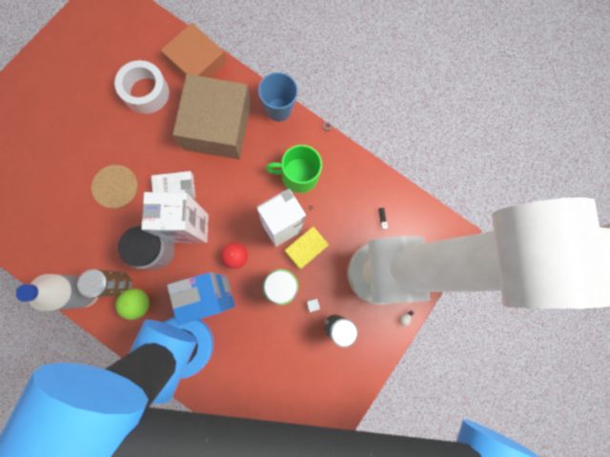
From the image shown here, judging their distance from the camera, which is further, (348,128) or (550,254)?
(348,128)

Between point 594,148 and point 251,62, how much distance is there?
163.4cm

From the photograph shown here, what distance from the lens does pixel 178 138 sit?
0.828 m

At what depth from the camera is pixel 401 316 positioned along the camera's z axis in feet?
2.815

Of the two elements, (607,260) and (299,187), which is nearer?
(607,260)

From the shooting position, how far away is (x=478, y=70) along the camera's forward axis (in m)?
1.790

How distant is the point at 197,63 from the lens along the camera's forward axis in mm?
890

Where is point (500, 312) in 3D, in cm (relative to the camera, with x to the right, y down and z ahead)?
(83.4, 35.9, 161.7)

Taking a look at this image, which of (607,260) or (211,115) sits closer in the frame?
(607,260)

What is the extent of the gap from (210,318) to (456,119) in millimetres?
1455

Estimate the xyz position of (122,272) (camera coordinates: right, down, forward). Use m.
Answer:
(-0.400, 0.097, 0.832)

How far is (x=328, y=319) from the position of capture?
0.826 m

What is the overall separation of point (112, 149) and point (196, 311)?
493 mm

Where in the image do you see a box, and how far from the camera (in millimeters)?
(193, 53), 894 millimeters

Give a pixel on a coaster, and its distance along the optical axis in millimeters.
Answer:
(114,187), 877 millimeters

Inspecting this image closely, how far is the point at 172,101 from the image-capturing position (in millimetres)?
922

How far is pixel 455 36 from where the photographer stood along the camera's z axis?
1.811m

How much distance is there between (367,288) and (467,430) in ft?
1.198

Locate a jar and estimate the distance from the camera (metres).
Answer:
(280,287), 0.739 metres

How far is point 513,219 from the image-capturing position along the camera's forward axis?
43.9cm

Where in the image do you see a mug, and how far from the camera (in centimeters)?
[298, 168], 90.9 centimeters
